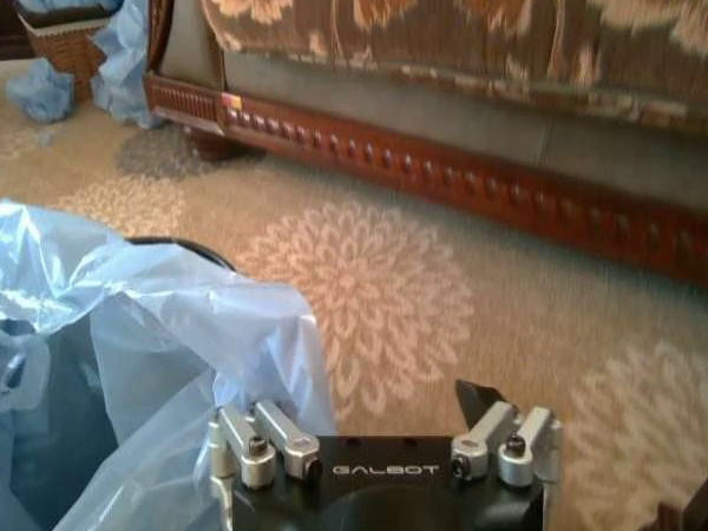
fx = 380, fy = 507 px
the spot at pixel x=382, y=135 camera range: 73.8 cm
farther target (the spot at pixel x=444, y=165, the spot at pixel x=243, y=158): the spot at pixel x=243, y=158
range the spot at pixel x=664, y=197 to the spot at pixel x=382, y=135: 45.6 cm
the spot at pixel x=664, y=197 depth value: 57.3 cm
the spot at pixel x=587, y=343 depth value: 61.3 cm
